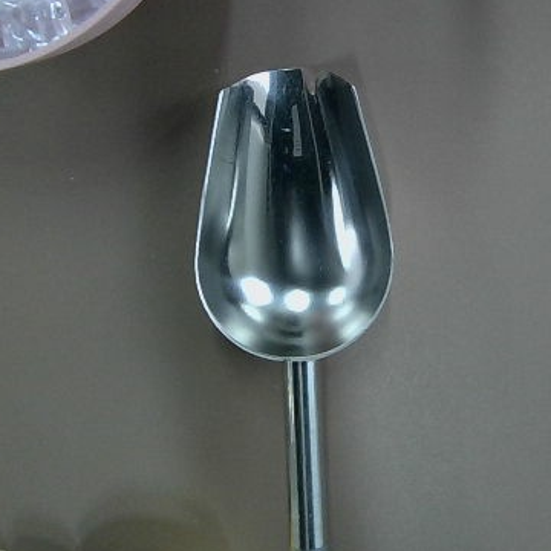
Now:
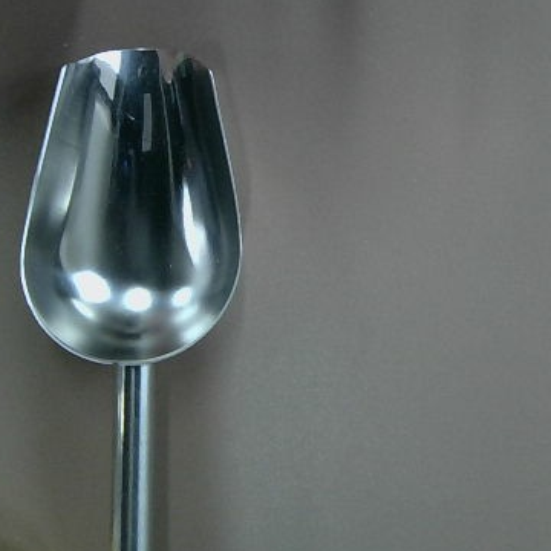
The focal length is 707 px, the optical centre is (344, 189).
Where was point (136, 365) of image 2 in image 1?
[303, 360]
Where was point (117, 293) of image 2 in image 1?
[278, 295]
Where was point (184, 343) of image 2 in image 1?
[344, 340]
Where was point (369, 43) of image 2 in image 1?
[497, 47]
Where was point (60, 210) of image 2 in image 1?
[225, 221]
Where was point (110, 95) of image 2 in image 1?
[263, 113]
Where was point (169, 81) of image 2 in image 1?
[313, 96]
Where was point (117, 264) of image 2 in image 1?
[277, 268]
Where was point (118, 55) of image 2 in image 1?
[267, 76]
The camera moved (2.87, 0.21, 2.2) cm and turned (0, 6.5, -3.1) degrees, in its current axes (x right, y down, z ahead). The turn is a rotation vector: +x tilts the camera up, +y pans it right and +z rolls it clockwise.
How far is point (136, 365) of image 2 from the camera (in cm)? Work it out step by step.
Match in image 1: (303, 360)
Lens distortion: small
With the camera's turn undone = (303, 360) rotated by (0, -6.5, 3.1) degrees = (212, 358)
Shift in x = 212 - 136 = 76 px
Pixels from centre = 212 - 344 = -132 px
Depth = (focal length · move right - pixels from centre · move ahead) / shift = (707 · 2.87 - (-132) · 2.2) / 76 = (2029.09 - (-290.4)) / 76 = 2319.49 / 76 = 30.5 cm
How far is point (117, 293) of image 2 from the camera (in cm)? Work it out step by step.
Match in image 1: (278, 295)
Lens distortion: small
With the camera's turn undone = (278, 295) rotated by (0, -6.5, 3.1) degrees = (190, 291)
Shift in x = 190 - 117 = 73 px
Pixels from centre = 190 - 344 = -154 px
Depth = (focal length · move right - pixels from centre · move ahead) / shift = (707 · 2.87 - (-154) · 2.2) / 73 = (2029.09 - (-338.8)) / 73 = 2367.89 / 73 = 32.4 cm
